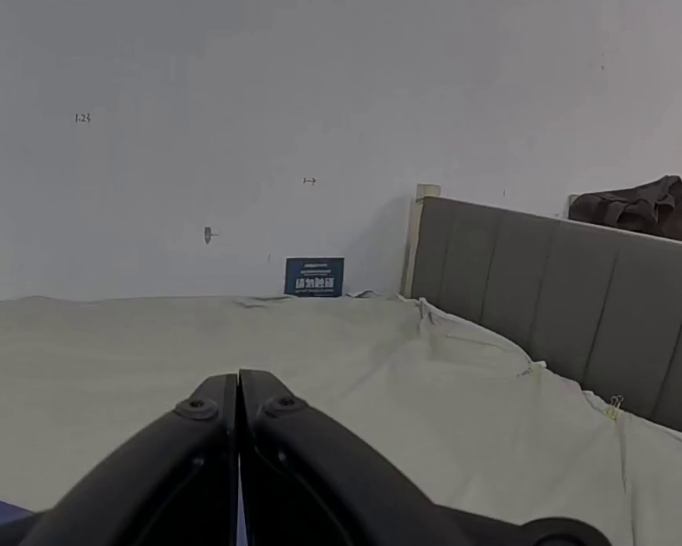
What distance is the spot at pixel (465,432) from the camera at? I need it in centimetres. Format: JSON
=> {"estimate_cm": 64.2}
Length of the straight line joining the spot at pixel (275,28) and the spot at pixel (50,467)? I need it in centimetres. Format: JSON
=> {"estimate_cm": 109.3}
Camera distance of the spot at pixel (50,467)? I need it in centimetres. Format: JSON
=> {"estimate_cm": 42.8}
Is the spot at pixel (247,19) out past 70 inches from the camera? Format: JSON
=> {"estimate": false}
